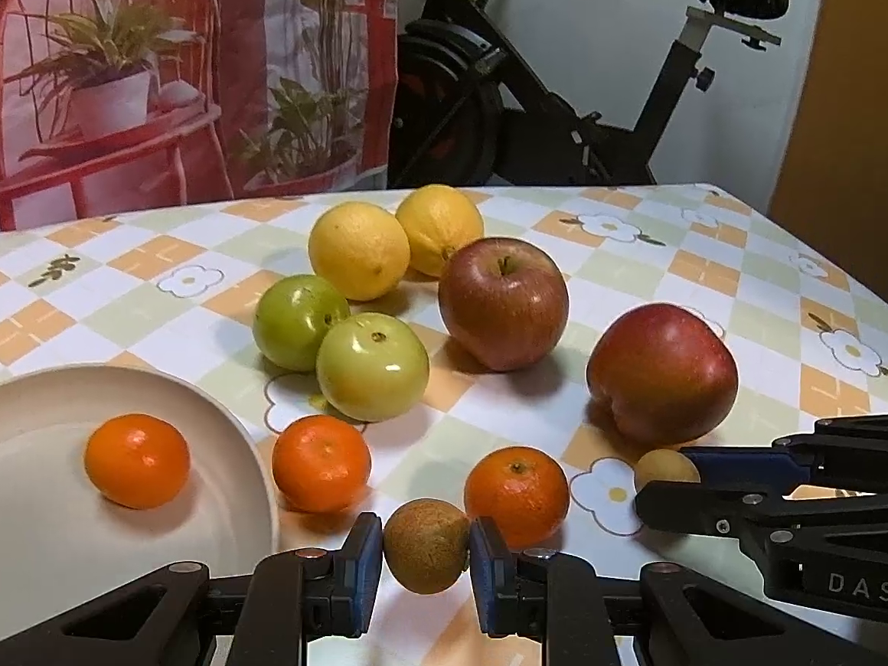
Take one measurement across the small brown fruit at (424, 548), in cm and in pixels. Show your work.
True span: about 2.6 cm
Opposite edges: (422, 595), (428, 499)
Apparent span = sqrt((428 - 422)^2 + (595 - 499)^2) = 96 px
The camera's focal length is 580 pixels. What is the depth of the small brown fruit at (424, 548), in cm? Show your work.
Depth = focal length * true span / apparent span = 580 * 2.6 / 96 = 15.7 cm
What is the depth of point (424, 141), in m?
1.36
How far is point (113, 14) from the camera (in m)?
0.61
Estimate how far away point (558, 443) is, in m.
0.25
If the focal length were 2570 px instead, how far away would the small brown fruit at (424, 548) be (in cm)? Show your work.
Depth = focal length * true span / apparent span = 2570 * 2.6 / 96 = 69.6 cm
